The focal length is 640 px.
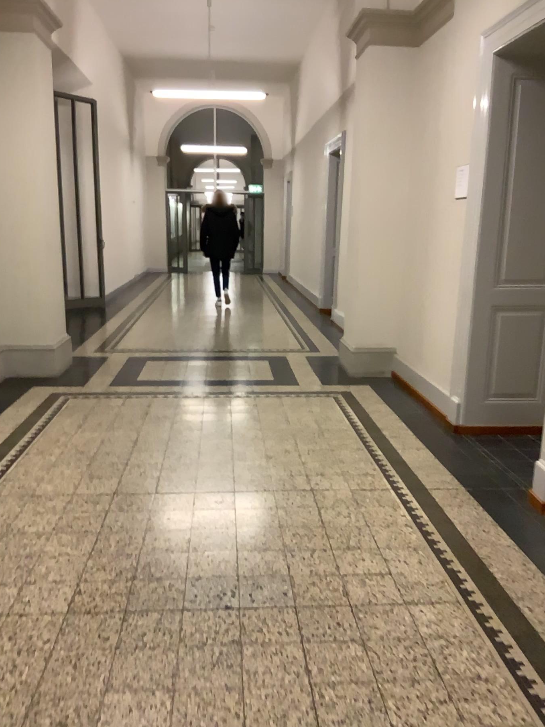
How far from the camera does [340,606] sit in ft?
7.52

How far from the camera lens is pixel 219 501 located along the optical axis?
3135 mm

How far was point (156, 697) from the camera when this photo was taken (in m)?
1.84

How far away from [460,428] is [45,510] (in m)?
2.63

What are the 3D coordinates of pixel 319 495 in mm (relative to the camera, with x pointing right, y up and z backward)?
(236, -665, -3240)

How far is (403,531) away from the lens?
2.86 m

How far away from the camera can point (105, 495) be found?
3.15m

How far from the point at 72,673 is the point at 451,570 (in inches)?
56.9

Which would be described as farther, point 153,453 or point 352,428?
point 352,428

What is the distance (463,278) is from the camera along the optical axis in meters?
4.09

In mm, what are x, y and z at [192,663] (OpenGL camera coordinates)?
(-246, -927, -1982)

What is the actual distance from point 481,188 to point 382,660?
9.64 feet

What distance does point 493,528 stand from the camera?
285 cm

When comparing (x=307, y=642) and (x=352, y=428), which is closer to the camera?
(x=307, y=642)

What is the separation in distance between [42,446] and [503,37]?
3514mm

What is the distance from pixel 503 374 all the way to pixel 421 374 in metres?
0.80

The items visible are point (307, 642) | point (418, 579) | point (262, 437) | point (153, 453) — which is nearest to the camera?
point (307, 642)

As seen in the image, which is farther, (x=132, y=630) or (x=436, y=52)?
(x=436, y=52)

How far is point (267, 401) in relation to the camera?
485 centimetres

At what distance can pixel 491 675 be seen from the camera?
1947mm

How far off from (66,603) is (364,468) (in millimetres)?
1840

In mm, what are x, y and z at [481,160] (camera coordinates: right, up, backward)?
(1275, 1234, -3903)

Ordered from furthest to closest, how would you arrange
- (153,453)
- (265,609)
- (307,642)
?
(153,453) > (265,609) > (307,642)
